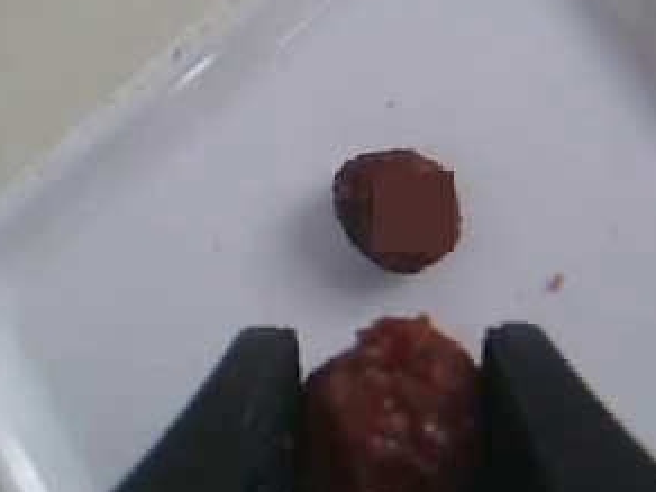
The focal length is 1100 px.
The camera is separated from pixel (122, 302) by 26.9 cm.
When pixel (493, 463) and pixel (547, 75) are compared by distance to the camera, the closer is pixel (493, 463).
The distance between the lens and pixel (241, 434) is 9.5 cm.
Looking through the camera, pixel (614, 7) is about 21.4 cm away.
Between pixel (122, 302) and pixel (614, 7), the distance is 13.3 cm.
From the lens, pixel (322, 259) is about 24.6 cm away.
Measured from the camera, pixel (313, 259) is 24.7 cm away.
